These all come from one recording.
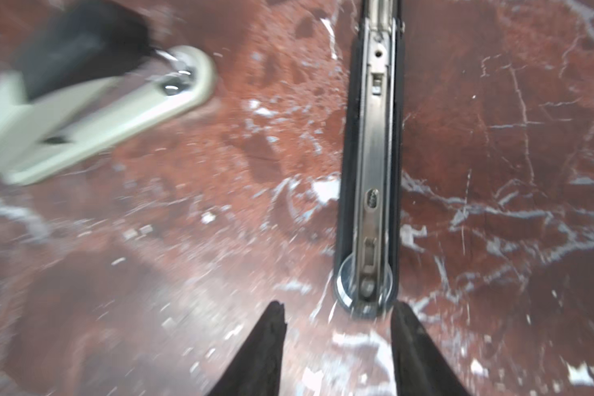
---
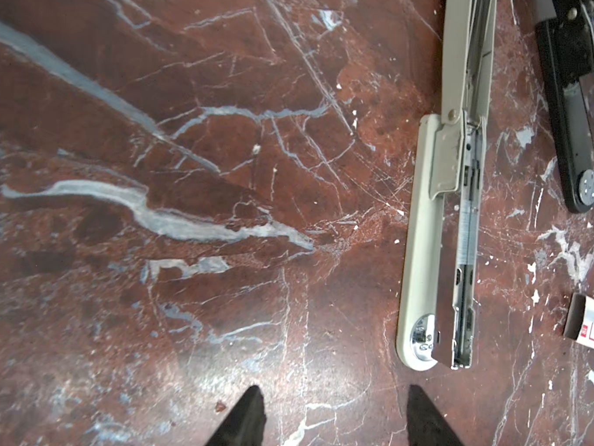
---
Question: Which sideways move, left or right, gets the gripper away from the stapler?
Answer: Left.

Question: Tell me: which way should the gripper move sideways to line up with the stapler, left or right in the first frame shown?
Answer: Left.

